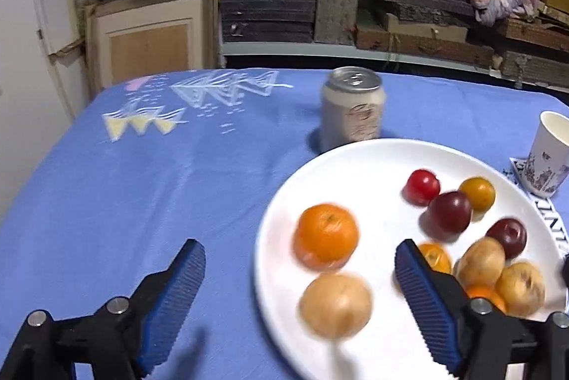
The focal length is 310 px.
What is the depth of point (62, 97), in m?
1.050
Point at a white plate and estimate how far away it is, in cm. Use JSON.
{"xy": [382, 374], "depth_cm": 15.8}
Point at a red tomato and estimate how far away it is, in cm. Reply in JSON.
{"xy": [421, 189], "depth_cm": 25.8}
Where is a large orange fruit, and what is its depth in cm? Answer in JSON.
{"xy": [327, 232], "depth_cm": 20.5}
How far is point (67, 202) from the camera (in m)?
0.271
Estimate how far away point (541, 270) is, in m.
0.191
